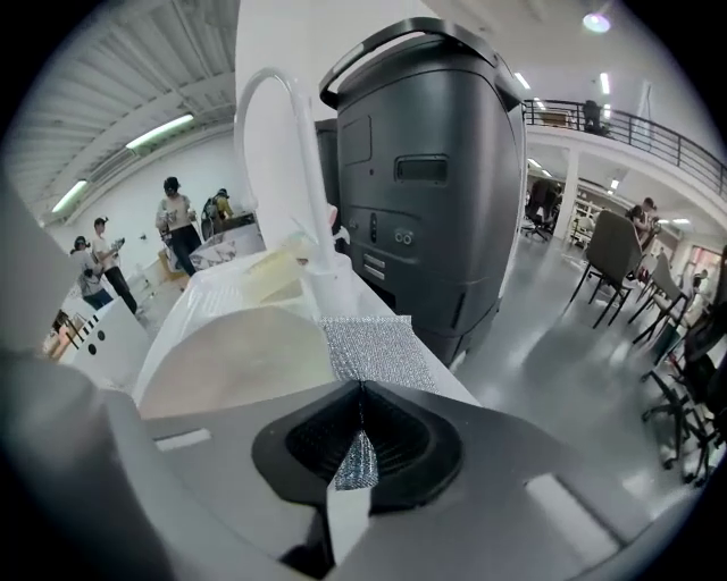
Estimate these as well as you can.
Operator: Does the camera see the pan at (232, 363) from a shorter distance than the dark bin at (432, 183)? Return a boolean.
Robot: true
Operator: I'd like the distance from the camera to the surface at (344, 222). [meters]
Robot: 0.607 m
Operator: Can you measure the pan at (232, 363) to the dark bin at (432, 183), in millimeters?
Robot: 504 mm
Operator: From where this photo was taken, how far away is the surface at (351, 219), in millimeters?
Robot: 563 mm
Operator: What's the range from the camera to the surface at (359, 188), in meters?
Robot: 0.466 m
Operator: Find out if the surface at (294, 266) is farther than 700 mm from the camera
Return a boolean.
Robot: false
